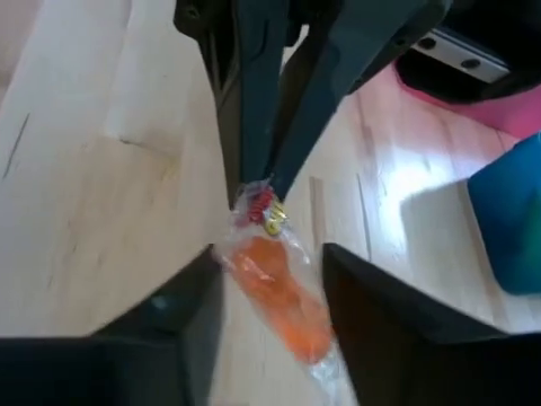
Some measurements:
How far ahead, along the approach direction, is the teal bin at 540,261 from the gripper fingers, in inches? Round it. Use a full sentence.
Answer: Depth-wise, along the approach, the teal bin at 540,261 lies in front of the fingers by 5in.
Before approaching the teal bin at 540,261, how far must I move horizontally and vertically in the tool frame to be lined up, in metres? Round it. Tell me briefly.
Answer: Go 0.20m right and 0.08m down.
